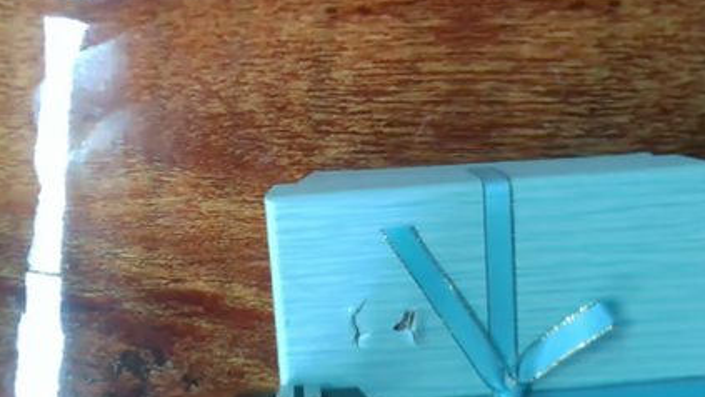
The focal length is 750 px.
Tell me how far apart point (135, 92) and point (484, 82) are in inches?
6.48

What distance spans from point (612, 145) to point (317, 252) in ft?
0.494

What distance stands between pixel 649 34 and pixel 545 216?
0.113 meters

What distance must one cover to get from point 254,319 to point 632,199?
0.620ft

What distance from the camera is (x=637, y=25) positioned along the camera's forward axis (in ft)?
1.051

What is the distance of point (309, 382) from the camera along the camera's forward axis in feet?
0.849

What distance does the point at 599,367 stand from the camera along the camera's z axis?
0.263 m

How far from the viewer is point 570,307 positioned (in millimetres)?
260

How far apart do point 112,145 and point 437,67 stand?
0.162 metres

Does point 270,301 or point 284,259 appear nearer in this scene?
point 284,259

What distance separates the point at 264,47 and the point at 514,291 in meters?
0.164

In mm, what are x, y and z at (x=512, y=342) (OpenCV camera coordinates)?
(54, 49, 261)

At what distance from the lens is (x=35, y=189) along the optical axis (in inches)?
14.81

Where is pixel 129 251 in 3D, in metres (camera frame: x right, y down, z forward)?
(-0.112, 0.026, 0.373)

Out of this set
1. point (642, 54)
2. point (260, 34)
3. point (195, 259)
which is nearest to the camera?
point (642, 54)

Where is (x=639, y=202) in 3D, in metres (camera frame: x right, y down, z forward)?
(0.096, 0.001, 0.258)

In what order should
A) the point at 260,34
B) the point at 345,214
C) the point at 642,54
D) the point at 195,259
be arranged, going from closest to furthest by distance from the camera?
the point at 345,214 → the point at 642,54 → the point at 260,34 → the point at 195,259

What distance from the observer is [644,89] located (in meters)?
0.324

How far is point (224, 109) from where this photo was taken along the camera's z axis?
0.354 m

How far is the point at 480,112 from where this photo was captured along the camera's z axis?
0.336 metres

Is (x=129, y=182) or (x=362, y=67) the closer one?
(x=362, y=67)

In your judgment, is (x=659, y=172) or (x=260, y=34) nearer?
(x=659, y=172)

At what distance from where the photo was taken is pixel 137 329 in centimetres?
37.9
